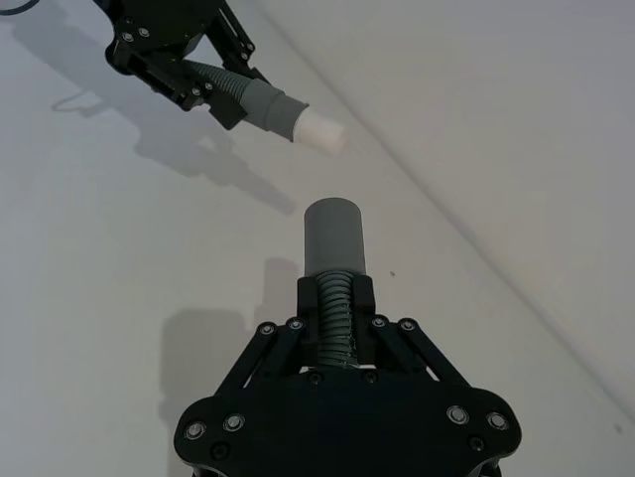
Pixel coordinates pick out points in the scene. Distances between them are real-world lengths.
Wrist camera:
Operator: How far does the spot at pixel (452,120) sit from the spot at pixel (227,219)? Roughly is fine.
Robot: 302 mm
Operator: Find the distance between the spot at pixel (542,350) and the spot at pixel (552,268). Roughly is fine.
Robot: 102 mm
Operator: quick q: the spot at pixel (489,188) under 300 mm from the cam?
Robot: Nope
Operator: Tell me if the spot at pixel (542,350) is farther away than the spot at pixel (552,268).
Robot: Nope
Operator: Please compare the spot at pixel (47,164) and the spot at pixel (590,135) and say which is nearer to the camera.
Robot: The spot at pixel (47,164)
